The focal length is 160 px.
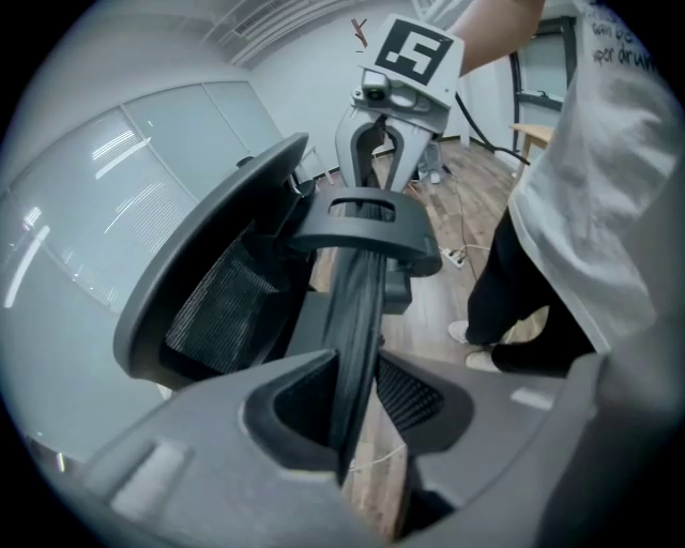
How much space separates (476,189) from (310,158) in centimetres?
307.4

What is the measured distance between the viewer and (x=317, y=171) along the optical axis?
3.223m

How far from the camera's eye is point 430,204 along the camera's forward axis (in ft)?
5.361

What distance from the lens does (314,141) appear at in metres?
2.748

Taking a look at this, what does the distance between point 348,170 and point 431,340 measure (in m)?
1.131

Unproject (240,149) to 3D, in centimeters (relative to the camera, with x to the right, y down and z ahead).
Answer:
(-150.0, -178.3, 172.0)

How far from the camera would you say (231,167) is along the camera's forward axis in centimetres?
163.8

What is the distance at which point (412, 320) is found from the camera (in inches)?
42.09

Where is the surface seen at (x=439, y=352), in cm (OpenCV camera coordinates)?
(61.2, 51.4, 90.6)

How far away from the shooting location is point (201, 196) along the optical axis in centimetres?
131.9

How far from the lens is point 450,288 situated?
1.090m

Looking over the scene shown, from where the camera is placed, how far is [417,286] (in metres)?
1.190

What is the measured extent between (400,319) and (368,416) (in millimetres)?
693

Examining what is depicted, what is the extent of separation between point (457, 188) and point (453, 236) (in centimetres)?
88.0

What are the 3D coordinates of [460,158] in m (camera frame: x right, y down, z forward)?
(1.933, -1.935, 2.023)

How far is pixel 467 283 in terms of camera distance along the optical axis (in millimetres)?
1056
